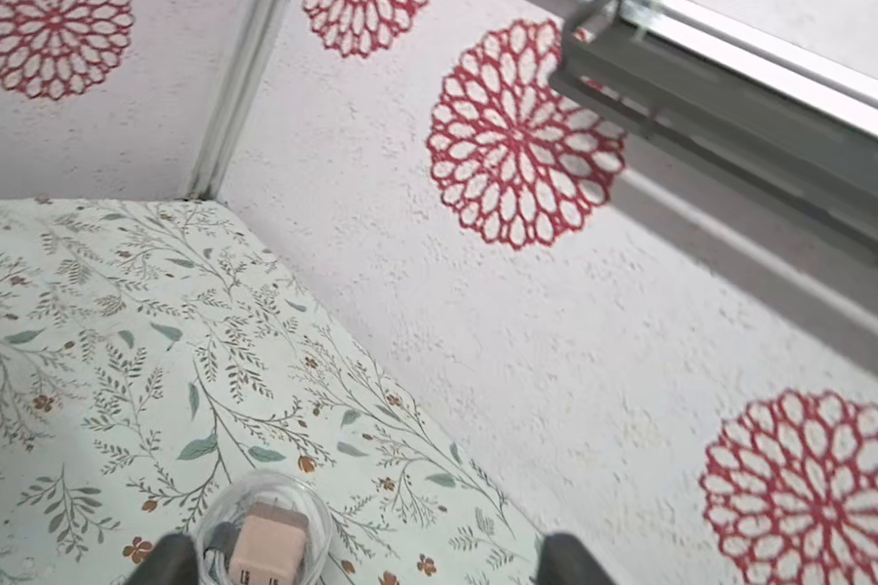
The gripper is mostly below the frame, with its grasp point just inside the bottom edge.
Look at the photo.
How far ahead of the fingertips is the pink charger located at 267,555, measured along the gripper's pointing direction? 19 centimetres
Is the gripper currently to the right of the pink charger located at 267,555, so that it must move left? yes
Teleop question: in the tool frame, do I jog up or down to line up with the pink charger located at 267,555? down
